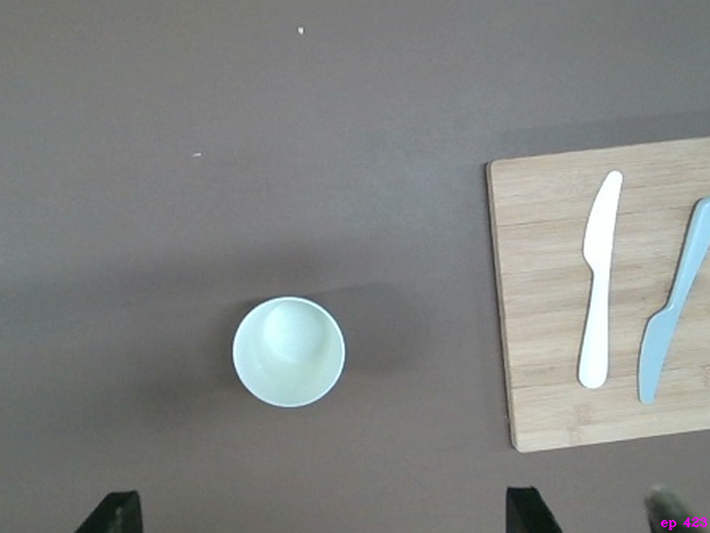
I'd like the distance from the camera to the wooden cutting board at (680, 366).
0.493 m
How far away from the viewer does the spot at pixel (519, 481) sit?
0.510 m
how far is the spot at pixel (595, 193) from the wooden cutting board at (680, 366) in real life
0.157 m
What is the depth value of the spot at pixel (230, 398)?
0.502 m
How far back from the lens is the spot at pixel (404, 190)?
0.495 m
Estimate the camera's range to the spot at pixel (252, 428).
0.503 m
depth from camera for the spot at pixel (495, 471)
0.509 m
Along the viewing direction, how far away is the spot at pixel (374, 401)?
0.504 m
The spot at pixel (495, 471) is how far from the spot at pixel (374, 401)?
0.118 m
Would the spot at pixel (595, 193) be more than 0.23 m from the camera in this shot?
yes
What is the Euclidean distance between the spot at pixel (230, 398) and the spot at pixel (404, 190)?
0.219 m
